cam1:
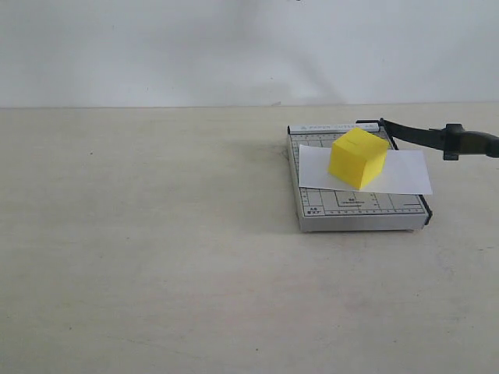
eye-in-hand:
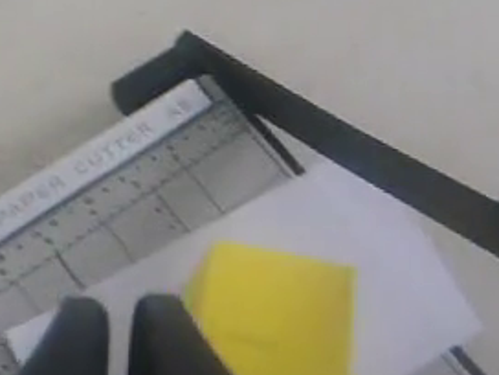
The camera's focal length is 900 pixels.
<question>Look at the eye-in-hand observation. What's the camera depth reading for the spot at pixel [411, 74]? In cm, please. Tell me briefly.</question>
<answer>53.5 centimeters.</answer>
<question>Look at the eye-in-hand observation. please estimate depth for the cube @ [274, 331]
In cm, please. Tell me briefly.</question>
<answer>Maybe 33.8 centimeters.</answer>
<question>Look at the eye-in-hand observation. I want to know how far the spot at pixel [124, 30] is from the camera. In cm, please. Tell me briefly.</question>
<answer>50.5 centimeters, roughly.</answer>
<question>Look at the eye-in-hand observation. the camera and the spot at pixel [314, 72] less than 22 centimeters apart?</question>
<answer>no</answer>
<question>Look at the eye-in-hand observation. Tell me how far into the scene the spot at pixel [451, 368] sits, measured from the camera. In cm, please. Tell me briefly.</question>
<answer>43.0 centimeters, roughly.</answer>
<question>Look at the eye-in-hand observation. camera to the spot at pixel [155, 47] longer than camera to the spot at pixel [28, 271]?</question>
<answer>yes</answer>
